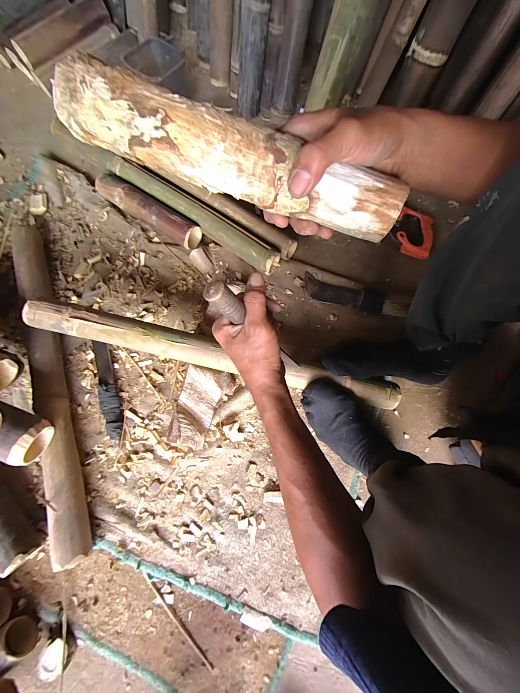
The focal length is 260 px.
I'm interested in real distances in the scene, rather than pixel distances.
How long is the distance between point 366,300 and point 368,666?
1.683ft

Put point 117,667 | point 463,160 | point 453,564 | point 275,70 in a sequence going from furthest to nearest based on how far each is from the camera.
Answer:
point 275,70
point 117,667
point 463,160
point 453,564

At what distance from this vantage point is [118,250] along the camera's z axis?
1.965 ft

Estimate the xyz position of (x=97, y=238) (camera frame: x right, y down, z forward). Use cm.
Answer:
(-37.9, -25.2, 60.9)

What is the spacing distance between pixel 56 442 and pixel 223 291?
42.5 cm

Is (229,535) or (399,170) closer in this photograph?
(399,170)

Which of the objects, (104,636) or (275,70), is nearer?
(104,636)

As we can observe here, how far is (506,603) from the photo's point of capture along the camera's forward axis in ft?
0.290

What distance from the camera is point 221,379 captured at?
1.607 ft

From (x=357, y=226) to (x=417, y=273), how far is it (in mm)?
442

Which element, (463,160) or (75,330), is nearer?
(463,160)

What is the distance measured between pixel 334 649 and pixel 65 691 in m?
0.535

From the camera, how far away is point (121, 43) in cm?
70.7

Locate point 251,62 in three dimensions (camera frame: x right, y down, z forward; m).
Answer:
(-0.019, -0.657, 0.603)

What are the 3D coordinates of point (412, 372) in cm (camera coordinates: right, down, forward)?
(27.8, 4.8, 47.9)

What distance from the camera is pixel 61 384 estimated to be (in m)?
0.488

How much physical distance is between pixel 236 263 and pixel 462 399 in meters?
0.583

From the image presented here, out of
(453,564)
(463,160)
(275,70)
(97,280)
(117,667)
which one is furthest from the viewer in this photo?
(275,70)

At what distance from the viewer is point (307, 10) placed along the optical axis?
1.765 ft

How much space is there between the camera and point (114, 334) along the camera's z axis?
443 mm

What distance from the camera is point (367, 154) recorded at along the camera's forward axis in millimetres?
221

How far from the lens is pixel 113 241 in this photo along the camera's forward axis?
60.7cm

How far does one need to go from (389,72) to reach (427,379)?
78.5cm
